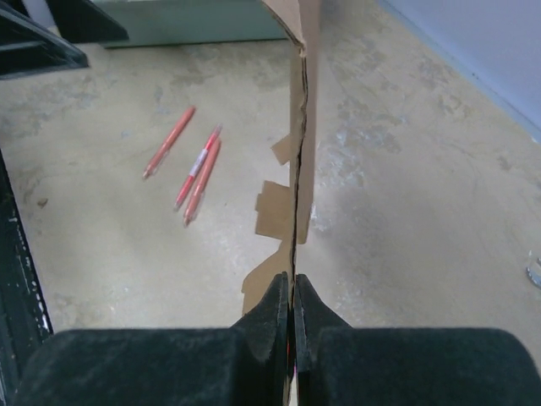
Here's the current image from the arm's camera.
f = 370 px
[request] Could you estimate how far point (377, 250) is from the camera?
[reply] approx. 46.7 centimetres
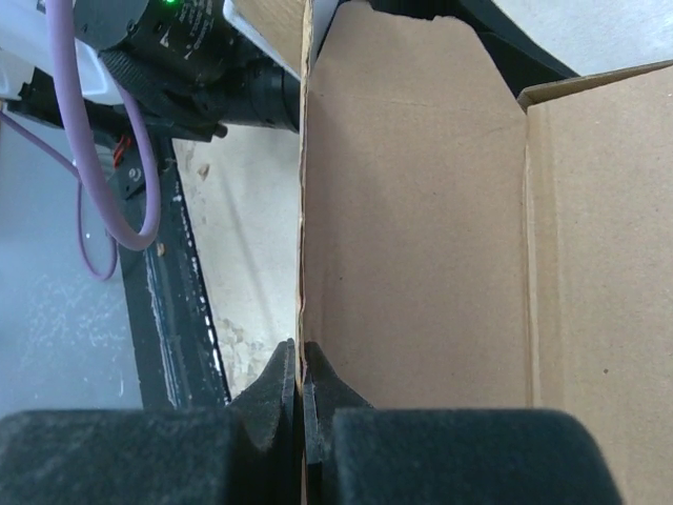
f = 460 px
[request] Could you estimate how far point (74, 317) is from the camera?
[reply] approx. 52.9 centimetres
